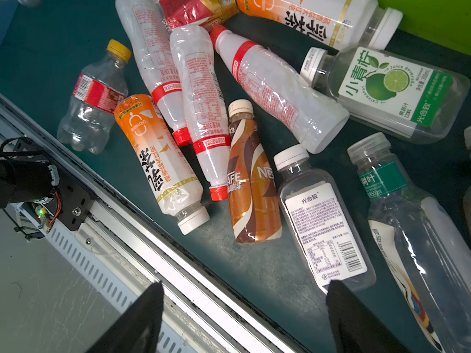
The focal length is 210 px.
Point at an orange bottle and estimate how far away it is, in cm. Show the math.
Pixel: (251, 188)
Edges: (238, 99), (259, 242)
Span in the image = √((259 − 238)² + (242 − 99)²) = 145 px
Real span ≈ 16.4 cm
Depth = focal length × real span / span in the image = 210 × 16.4 / 145 = 23.8 cm
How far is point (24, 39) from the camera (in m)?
0.43
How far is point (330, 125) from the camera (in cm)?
21.3
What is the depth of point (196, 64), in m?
0.26
